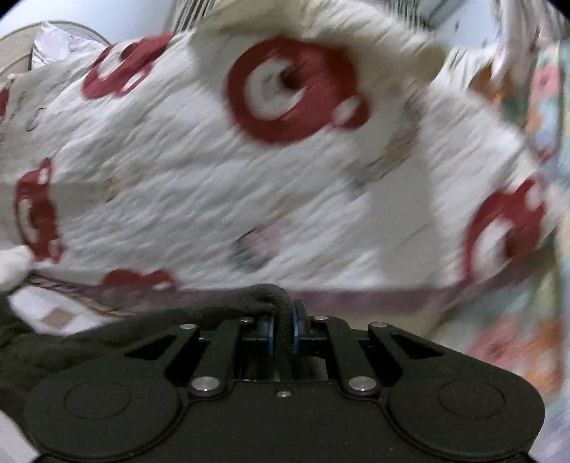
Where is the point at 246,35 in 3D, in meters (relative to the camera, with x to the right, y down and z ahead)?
(-0.060, -0.340, 0.330)

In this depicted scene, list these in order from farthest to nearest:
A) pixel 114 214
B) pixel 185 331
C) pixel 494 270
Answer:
1. pixel 114 214
2. pixel 494 270
3. pixel 185 331

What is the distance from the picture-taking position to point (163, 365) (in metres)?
0.06

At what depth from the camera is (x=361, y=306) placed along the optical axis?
40.2 centimetres

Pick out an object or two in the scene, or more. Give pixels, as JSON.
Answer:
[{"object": "white garment", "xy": [12, 267]}, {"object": "multicoloured fabric", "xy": [542, 118]}]

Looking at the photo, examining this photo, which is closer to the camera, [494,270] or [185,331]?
[185,331]

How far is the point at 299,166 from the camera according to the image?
37.5 cm

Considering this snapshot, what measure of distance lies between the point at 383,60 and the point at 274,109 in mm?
194

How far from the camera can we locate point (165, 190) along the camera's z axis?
393 millimetres

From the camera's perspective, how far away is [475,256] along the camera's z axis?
0.35 metres

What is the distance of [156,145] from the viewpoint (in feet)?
1.23

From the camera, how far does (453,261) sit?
360 mm

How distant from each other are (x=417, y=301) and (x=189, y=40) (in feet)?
1.92

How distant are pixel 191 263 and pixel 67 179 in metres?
0.32

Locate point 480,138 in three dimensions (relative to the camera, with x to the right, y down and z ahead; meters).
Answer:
(0.331, -0.177, 0.327)

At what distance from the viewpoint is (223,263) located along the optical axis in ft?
1.37

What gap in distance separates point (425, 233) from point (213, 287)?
1.160 ft

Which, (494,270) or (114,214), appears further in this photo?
(114,214)
